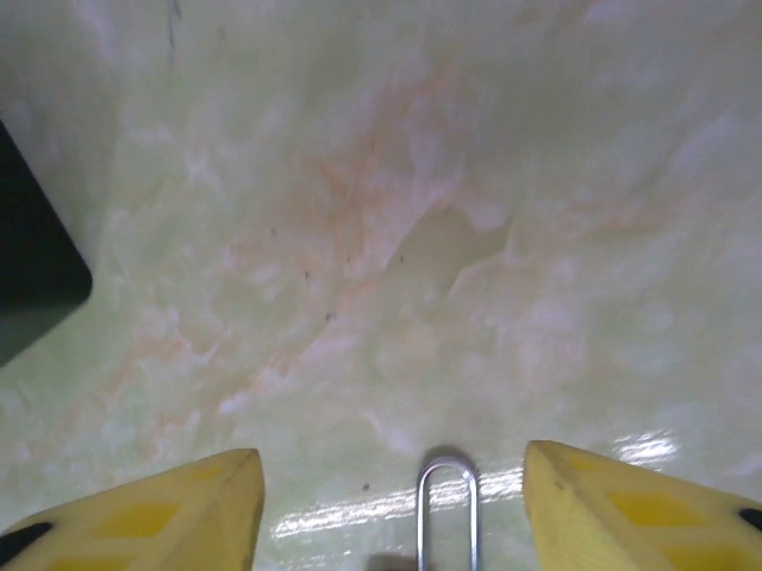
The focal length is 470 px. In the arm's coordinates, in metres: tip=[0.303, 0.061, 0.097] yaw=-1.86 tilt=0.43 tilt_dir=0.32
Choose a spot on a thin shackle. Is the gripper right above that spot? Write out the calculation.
Thin shackle: at (447, 514)
Going straight down, the gripper lands at: (449, 362)
Gap right in the picture ≈ -0.002 m
Gap up in the picture ≈ -0.062 m
Picture right, in the arm's axes = (cos(yaw), sin(yaw)) = (cos(-1.86), sin(-1.86)) = (-0.285, -0.958)
Picture up, in the arm's axes = (-sin(yaw), cos(yaw)) = (0.958, -0.285)
Move = gap right · picture right + gap up · picture up = -0.002 · (-0.285, -0.958) + (-0.062) · (0.958, -0.285) = (-0.059, 0.020) m
New position = tip + move = (0.303, 0.061) + (-0.059, 0.020) = (0.244, 0.081) m
Distance to move = √((-0.059)² + 0.020²) = 0.062 m
Lined up (within 0.02 m)? 0.062 ≥ 0.02, so no
